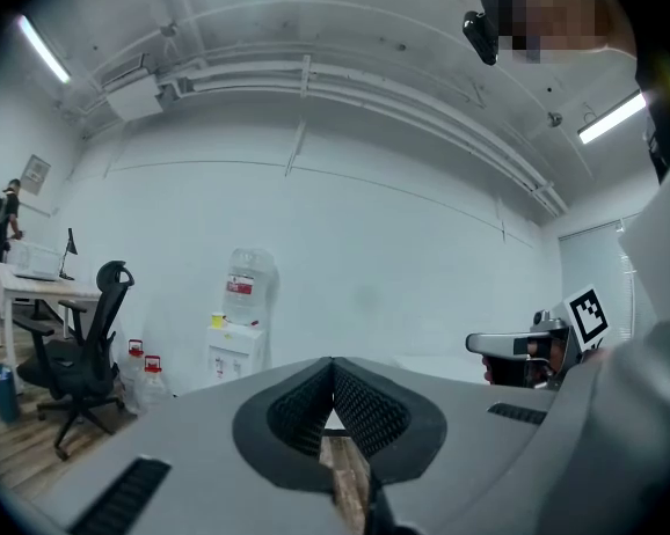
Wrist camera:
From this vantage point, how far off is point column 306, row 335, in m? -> Approx. 1.160m.
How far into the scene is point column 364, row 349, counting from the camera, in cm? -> Approx. 120.1cm.
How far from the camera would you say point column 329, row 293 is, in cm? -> Approx. 123.2cm.
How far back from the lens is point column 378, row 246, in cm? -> Approx. 134.6cm.
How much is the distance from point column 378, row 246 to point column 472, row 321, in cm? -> Approx. 117.3cm.
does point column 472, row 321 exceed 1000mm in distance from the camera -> Yes.
